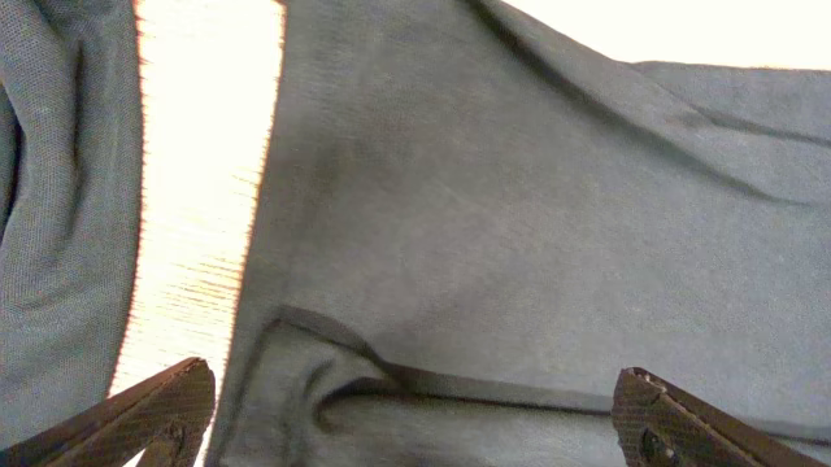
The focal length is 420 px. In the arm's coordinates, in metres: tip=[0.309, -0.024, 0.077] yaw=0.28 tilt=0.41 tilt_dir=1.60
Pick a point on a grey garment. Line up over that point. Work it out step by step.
Grey garment: at (70, 104)
Where the gripper would land: (391, 301)
Error right in the picture ≈ -0.116 m
Error up in the picture ≈ 0.076 m
Picture right, in the arm's axes = (cos(yaw), sin(yaw)) = (cos(0.28), sin(0.28)) = (0.961, 0.276)
Picture up, in the arm's axes = (-sin(yaw), cos(yaw)) = (-0.276, 0.961)
Move = error right * picture right + error up * picture up = -0.116 * (0.961, 0.276) + 0.076 * (-0.276, 0.961) = (-0.132, 0.041) m
New position = tip + move = (0.309, -0.024) + (-0.132, 0.041) = (0.177, 0.017) m
Distance to move = sqrt((-0.132)^2 + 0.041^2) = 0.138 m
Lined up already (within 0.02 m)? 0.138 >= 0.02, so no
